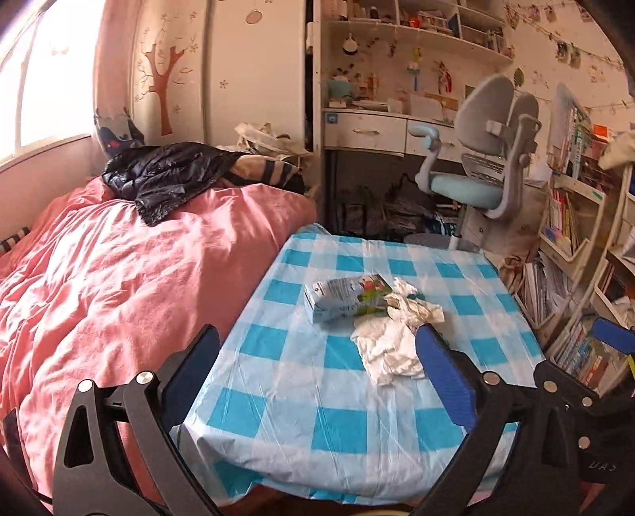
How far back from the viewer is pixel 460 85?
1175 millimetres

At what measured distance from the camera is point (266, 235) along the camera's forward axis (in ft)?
1.80

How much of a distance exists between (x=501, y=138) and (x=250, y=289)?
0.86 meters

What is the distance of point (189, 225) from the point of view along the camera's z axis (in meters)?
0.52

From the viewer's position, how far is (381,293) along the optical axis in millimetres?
348

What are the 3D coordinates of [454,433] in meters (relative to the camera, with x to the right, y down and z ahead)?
(0.149, 0.189, 0.181)

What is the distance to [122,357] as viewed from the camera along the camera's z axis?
0.689ft

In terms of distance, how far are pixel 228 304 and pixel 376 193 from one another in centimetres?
153.4

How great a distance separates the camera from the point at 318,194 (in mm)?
1168

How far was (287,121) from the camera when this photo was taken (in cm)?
106.9

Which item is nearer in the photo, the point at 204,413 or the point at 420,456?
the point at 420,456

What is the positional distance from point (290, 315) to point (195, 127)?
1284 millimetres

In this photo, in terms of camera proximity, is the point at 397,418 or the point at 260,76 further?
the point at 260,76

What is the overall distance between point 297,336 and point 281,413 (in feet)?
0.39

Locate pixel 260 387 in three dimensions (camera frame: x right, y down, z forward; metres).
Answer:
(-0.064, 0.149, 0.247)

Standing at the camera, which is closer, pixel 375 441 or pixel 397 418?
pixel 375 441

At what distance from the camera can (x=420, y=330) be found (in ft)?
0.35

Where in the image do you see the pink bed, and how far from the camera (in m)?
[119,278], 0.325 m
